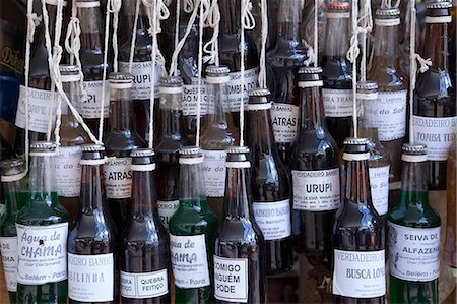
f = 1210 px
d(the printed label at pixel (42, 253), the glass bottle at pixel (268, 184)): 0.28 m
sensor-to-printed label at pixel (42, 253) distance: 1.43 m
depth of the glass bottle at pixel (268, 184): 1.46 m
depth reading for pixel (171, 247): 1.44 m
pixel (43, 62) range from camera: 1.51 m
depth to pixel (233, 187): 1.42 m
